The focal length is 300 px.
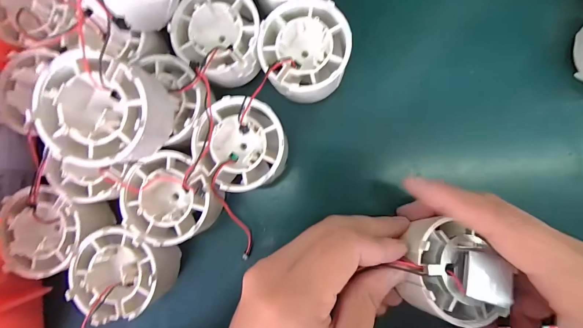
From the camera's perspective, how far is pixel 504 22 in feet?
0.758

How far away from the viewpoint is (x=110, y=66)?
0.434 feet

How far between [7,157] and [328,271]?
209 millimetres

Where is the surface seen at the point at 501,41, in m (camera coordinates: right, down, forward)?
(0.168, -0.098, 0.236)

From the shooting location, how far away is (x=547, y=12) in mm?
213

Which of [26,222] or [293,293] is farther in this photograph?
[26,222]

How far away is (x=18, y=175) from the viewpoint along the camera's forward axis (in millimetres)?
194

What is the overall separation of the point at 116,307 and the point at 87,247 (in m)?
0.038

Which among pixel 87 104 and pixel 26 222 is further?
pixel 26 222

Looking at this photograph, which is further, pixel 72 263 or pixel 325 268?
pixel 72 263

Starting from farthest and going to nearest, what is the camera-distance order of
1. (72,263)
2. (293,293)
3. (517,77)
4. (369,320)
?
(517,77), (72,263), (369,320), (293,293)

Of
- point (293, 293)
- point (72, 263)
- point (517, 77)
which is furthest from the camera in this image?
point (517, 77)

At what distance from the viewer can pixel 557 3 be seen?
20.7 centimetres

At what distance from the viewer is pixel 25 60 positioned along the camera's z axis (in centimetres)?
18.4

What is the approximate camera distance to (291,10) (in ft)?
0.546

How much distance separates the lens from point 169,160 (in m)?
0.168

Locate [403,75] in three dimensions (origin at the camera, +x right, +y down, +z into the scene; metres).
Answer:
(0.104, -0.082, 0.275)

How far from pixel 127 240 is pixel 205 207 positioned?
5.0 centimetres

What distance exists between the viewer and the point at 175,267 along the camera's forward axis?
18.9 centimetres

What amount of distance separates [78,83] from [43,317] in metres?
0.173

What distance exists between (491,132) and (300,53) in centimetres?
18.8

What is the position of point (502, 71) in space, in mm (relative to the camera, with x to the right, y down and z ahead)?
(173, -76, 242)

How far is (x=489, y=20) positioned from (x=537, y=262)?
20.2cm
